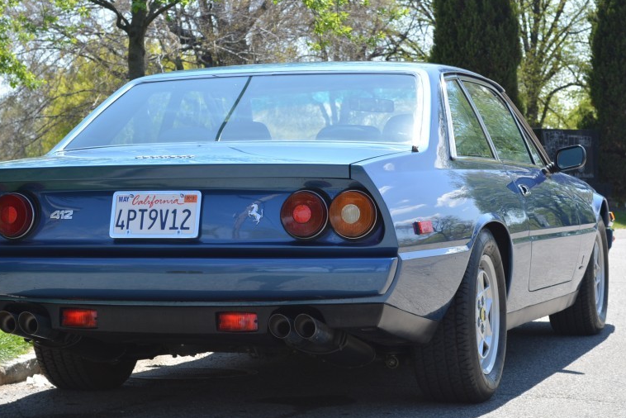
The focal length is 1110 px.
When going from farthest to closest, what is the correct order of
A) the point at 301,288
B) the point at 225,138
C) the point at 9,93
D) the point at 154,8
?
1. the point at 9,93
2. the point at 154,8
3. the point at 225,138
4. the point at 301,288

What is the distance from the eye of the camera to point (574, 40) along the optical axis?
39078 mm

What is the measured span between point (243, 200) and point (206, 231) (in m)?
0.18

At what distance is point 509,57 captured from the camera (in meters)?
29.9

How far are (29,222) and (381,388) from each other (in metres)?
1.99

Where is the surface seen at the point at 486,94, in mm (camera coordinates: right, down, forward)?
(960, -632, 6132)

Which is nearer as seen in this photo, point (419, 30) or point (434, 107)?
point (434, 107)

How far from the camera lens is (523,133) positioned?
6.48m

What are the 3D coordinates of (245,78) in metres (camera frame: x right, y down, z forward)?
(-0.32, -0.63, 5.32)

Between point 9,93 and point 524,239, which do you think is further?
point 9,93

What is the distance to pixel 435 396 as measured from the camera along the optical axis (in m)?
4.85

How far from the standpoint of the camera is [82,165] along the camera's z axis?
4.30m

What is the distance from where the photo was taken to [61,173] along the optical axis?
170 inches

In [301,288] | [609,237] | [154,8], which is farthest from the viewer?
[154,8]

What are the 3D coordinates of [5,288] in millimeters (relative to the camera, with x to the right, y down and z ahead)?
(-1208, 313, 4322)

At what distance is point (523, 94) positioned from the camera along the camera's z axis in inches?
1246

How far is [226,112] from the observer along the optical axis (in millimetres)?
5054

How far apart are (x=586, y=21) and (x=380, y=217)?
36518mm

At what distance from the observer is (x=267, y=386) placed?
5.52m

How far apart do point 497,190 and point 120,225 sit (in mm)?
1911

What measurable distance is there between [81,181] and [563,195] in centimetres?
327

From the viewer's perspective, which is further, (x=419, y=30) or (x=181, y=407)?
(x=419, y=30)

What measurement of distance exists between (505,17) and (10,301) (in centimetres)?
2712
